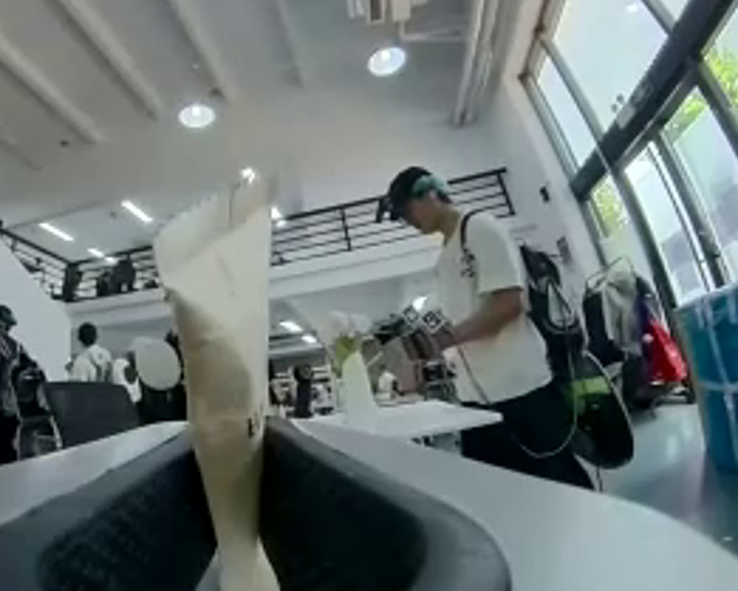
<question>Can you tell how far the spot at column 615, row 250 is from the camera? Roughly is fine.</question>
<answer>454 cm</answer>
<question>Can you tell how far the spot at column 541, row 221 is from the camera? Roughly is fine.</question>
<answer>544 cm</answer>
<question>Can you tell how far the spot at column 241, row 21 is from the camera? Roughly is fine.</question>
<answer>443 cm</answer>
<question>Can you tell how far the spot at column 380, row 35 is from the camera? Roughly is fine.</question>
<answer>502 cm</answer>
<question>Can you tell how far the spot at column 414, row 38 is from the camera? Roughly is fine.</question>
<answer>485 cm</answer>
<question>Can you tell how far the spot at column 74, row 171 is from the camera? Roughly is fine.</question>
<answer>561 cm</answer>
